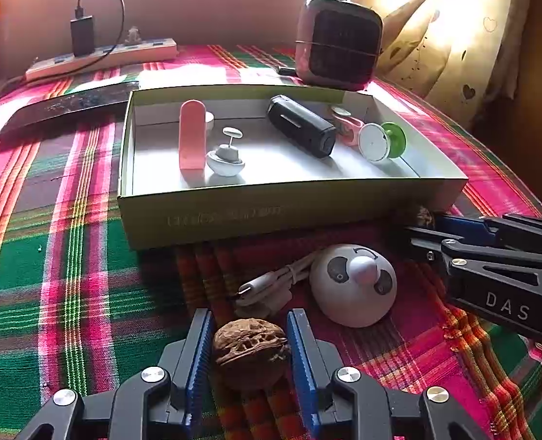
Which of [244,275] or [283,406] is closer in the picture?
[283,406]

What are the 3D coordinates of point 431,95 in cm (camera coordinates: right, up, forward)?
(48.1, 37.8, 74.5)

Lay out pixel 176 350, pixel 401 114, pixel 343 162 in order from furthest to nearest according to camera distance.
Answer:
pixel 401 114, pixel 343 162, pixel 176 350

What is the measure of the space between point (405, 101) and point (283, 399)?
49.2 cm

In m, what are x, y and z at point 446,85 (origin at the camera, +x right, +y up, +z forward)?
(0.548, 0.424, 0.744)

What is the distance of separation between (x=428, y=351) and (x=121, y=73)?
467mm

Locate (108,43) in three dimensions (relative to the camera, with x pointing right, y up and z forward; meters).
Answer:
(-0.321, 0.372, 0.467)

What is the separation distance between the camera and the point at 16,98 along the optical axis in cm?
28.7

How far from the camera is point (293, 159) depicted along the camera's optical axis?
22.9 centimetres

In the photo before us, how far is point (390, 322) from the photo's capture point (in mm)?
140

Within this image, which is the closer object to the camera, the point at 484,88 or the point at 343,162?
the point at 343,162

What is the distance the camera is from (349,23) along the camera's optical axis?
1.071 ft

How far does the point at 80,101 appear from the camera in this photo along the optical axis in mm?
247

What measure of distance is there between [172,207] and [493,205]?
31.3 cm

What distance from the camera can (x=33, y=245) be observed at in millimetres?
134

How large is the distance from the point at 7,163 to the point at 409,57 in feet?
3.112

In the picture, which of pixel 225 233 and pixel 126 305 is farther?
pixel 225 233

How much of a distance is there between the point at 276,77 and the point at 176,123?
204mm

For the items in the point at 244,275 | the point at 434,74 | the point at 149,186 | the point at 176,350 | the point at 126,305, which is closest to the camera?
the point at 176,350

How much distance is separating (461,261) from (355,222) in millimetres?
88

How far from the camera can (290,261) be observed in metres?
0.159

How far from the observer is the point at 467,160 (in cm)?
32.4

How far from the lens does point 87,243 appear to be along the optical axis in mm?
143
